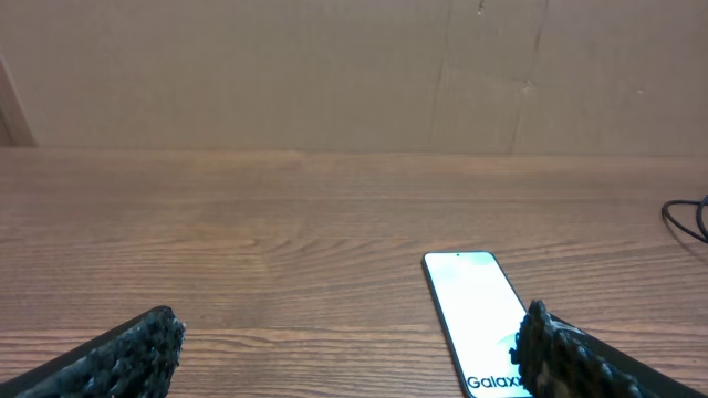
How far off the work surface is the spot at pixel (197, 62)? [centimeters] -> Its height is 14.1 centimetres.
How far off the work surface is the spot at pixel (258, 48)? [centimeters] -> It's 16.2 centimetres up.
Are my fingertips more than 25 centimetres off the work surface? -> no
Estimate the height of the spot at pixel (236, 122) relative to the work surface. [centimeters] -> It's 4.6 centimetres up.
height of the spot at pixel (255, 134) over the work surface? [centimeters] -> It's 2.7 centimetres up.
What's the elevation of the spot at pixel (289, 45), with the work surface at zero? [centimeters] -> It's 16.7 centimetres up.
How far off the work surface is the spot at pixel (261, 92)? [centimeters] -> It's 9.6 centimetres up.
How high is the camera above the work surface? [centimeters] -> The camera is at 24.5 centimetres.
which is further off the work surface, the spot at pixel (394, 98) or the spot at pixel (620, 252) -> The spot at pixel (394, 98) is higher.
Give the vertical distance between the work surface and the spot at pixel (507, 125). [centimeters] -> It's 4.9 centimetres up.
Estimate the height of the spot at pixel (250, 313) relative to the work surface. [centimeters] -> It's 0.0 centimetres up.
